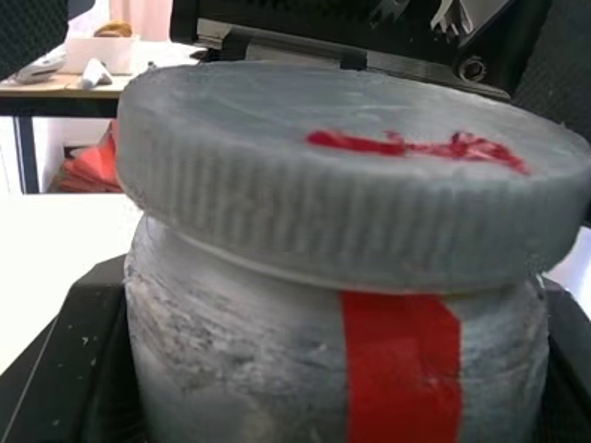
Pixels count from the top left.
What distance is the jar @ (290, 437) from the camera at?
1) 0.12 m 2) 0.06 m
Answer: 2)
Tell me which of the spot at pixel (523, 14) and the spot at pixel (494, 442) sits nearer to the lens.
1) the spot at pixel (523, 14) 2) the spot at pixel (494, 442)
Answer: 2)
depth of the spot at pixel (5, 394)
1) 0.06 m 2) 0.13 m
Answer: 1)
